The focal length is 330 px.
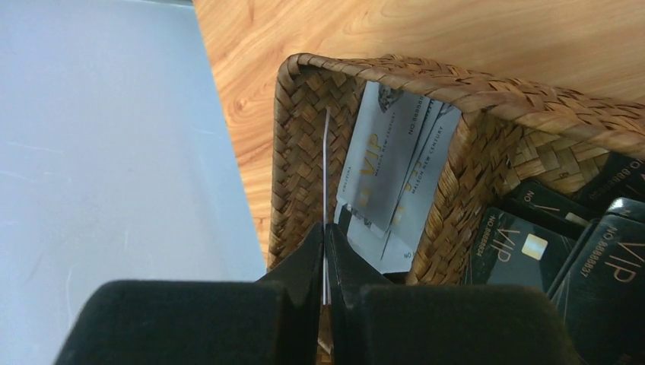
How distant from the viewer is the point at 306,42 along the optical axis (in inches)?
9.79

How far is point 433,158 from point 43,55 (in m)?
0.359

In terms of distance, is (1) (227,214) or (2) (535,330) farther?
(1) (227,214)

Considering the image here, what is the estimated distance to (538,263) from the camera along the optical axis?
156mm

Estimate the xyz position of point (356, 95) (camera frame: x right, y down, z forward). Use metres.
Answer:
(0.017, -0.055, 0.199)

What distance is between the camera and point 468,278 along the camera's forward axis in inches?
7.18

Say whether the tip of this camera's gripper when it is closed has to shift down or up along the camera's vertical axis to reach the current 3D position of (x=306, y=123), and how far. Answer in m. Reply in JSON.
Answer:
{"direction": "up", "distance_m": 0.053}

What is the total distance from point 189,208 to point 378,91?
0.271m

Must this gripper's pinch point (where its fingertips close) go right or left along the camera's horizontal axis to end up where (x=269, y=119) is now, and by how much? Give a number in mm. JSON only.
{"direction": "left", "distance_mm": 54}

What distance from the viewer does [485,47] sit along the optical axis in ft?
0.533

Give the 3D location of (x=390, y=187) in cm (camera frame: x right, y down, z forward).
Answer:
(3.6, 0.1, 19.0)

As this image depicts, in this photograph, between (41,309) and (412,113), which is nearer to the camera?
(412,113)

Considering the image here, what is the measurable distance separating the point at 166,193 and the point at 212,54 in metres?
0.158

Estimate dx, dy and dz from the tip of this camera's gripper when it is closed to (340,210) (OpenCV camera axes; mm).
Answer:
(9, -2, 80)

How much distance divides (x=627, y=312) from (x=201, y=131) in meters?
0.391

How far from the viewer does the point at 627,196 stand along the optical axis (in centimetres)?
13.3

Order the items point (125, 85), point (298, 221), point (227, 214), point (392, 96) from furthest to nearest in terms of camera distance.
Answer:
point (227, 214) > point (125, 85) > point (298, 221) > point (392, 96)

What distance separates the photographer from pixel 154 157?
353 millimetres

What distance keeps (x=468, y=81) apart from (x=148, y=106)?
345mm

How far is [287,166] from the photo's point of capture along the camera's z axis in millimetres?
186

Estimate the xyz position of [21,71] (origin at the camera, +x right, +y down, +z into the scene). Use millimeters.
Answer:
(-273, -102, 289)

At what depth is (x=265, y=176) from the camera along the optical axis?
1.094ft

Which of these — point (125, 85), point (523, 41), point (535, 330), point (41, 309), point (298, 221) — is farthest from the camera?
point (125, 85)

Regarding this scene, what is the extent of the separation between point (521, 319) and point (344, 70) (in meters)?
0.113

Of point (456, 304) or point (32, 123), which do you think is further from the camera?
point (32, 123)

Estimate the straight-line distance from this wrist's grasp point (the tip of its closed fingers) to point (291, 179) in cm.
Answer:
5.3

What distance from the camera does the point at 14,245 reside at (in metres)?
0.276
